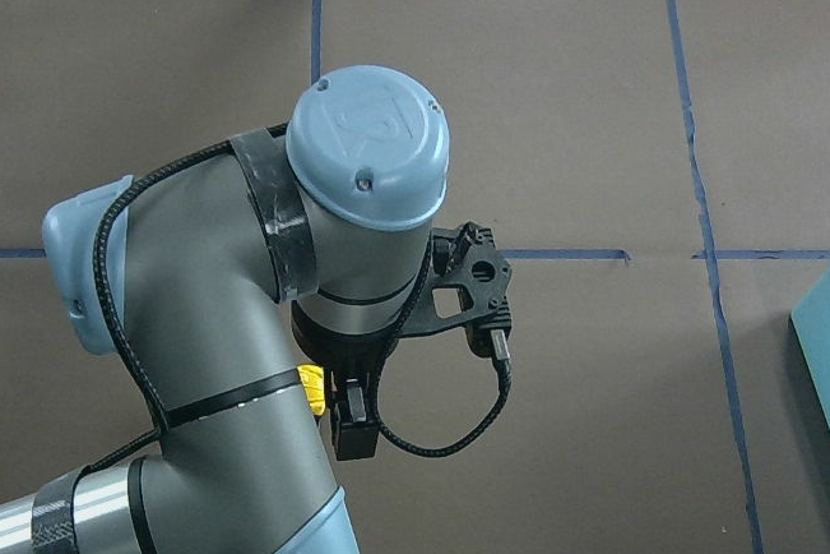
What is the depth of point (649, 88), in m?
0.974
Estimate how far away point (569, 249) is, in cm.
89.9
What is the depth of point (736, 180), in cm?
93.4
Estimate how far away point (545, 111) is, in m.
0.966
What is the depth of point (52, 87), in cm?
97.2
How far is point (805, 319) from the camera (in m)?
0.849
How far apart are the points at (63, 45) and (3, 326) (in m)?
0.337
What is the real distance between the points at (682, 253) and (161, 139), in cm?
66.4
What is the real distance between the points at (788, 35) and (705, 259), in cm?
30.8
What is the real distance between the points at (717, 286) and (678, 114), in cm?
20.7
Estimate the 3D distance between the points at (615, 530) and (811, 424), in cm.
21.9
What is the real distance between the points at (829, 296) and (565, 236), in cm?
24.4
